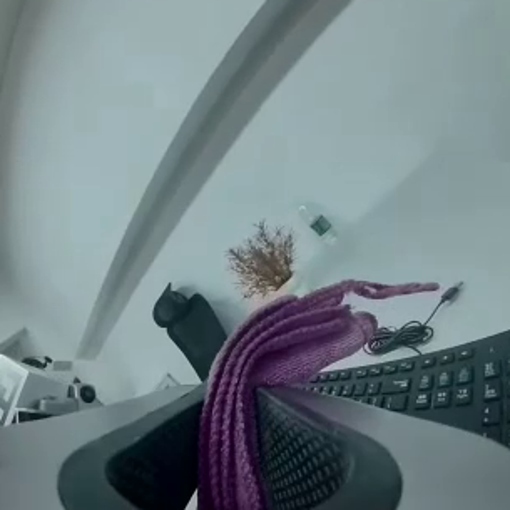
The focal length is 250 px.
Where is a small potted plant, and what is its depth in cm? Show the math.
Location: (261, 265)
Edges: (234, 275), (295, 247)
Apparent size = sqrt((295 - 234)**2 + (275 - 247)**2) = 67 px
Actual size ~ 19.4 cm
Distance = focal length * actual size / apparent size = 250 * 19.4 / 67 = 72.4 cm
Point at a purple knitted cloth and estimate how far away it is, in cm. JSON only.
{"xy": [291, 338], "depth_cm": 10.3}
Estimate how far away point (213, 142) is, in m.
1.007
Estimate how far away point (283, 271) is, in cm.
71.0
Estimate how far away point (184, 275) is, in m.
1.360
